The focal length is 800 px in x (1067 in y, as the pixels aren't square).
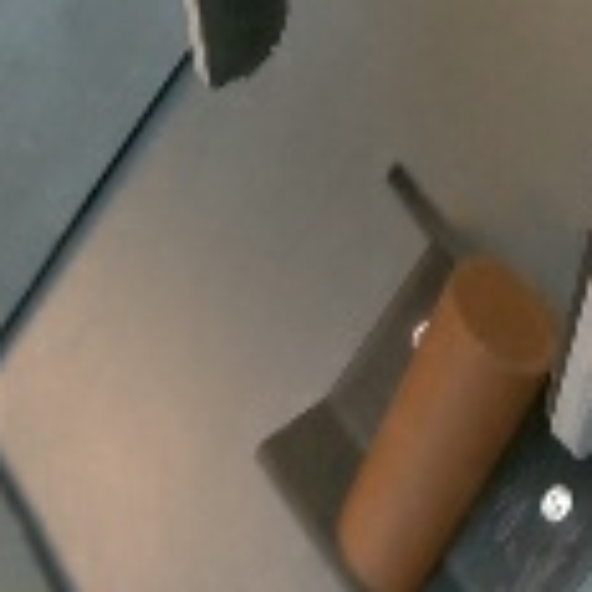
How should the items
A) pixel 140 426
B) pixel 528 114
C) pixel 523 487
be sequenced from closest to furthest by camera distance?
pixel 523 487 < pixel 528 114 < pixel 140 426

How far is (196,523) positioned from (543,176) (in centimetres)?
20.0

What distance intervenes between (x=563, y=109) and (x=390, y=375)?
115 mm

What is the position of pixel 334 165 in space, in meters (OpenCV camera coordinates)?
(0.019, -0.046, 0.381)

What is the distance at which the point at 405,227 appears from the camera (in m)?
0.362

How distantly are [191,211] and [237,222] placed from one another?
1.05 inches

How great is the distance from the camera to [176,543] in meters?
0.383

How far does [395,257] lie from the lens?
361 millimetres

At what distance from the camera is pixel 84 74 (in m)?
0.413

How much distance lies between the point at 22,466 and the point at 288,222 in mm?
173

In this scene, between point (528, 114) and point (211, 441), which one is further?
point (211, 441)

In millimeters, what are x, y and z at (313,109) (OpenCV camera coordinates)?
(9, -67, 390)

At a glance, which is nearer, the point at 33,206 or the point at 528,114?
the point at 528,114

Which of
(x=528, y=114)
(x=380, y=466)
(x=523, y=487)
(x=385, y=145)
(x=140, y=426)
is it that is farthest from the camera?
(x=140, y=426)

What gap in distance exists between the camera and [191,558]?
1.242ft

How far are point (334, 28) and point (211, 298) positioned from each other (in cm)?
11.6

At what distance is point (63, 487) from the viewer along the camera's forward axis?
41.4 cm

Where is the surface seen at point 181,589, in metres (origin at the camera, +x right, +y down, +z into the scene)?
(-0.054, 0.105, 0.378)

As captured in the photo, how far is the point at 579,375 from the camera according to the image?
0.376 feet

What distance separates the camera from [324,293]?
1.223ft

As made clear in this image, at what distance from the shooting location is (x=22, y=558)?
0.404m

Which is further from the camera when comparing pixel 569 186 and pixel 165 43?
pixel 165 43

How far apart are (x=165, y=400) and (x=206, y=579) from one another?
0.226ft
